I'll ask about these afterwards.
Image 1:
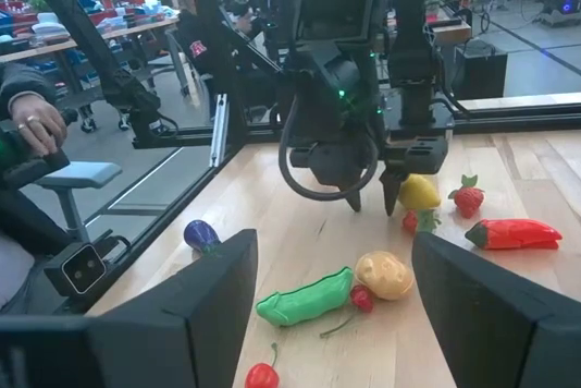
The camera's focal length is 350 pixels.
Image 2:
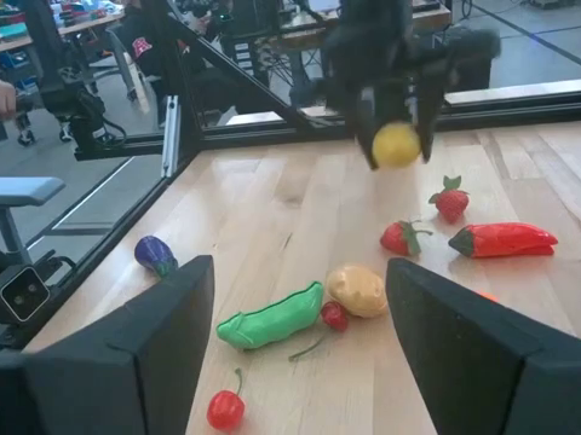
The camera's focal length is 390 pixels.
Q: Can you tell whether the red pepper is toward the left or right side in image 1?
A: right
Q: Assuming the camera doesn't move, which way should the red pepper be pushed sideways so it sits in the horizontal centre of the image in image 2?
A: left
